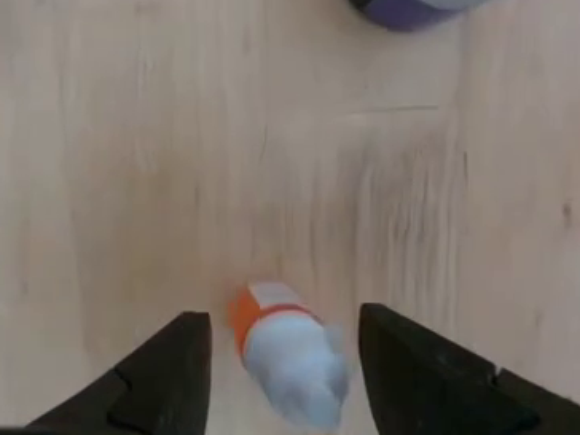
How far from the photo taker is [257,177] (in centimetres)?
11.3

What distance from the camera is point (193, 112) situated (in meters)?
0.108

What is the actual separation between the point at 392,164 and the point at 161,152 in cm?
5.2

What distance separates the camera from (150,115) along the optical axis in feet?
0.349

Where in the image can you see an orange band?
(247, 314)

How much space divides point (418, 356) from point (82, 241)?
0.071 meters

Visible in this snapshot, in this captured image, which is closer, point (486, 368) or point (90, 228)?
point (486, 368)

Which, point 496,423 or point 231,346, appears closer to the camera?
point 496,423

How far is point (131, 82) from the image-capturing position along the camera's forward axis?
0.104 metres

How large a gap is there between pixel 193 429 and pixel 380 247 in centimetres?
6.1

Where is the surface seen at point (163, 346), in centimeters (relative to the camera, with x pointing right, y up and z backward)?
(-2.0, -2.1, -7.9)

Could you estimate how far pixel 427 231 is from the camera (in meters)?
0.124

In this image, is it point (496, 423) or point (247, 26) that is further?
point (247, 26)

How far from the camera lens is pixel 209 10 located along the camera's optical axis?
0.106 meters

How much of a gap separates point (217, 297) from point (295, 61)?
0.054m

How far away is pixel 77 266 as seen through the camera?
10.7cm

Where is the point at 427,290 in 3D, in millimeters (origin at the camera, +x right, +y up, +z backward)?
(32, -18, -126)

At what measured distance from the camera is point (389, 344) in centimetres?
9.0
